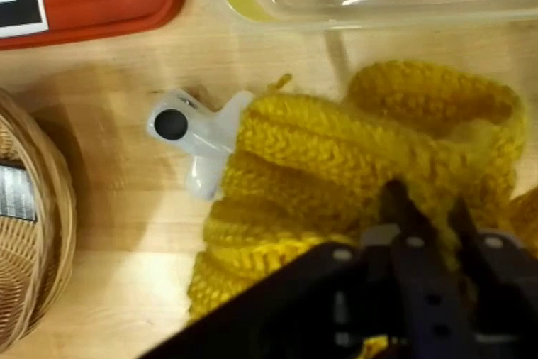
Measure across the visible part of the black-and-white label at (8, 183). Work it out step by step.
Real size ≈ 4.4 cm
Edge pixels: (7, 161), (10, 217)
Size in the image = √((10 − 7)² + (217 − 161)²) = 56 px
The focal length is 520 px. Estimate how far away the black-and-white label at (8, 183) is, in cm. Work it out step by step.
Depth = focal length × real size ÷ size in the image = 520 × 4.4 ÷ 56 = 40.9 cm
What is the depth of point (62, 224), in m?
0.372
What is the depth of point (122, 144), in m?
0.414
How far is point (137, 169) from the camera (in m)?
0.417
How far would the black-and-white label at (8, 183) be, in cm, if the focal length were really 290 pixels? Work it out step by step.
Depth = focal length × real size ÷ size in the image = 290 × 4.4 ÷ 56 = 22.8 cm
